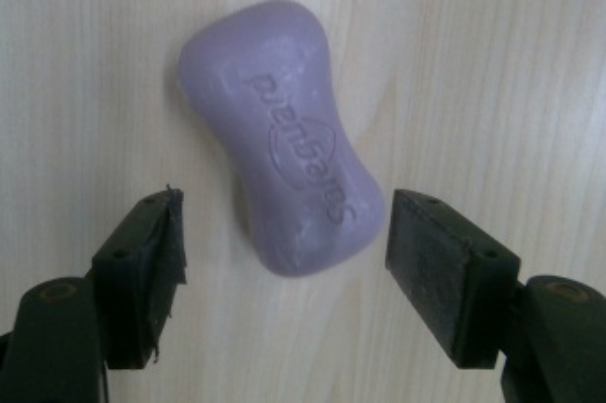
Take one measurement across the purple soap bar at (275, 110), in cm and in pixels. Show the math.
Real span ≈ 9.4 cm
Opposite edges: (232, 15), (344, 259)
Apparent span = sqrt((344 - 232)^2 + (259 - 15)^2) = 268 px
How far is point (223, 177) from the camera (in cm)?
15.7
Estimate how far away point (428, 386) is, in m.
0.207
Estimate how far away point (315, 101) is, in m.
0.129
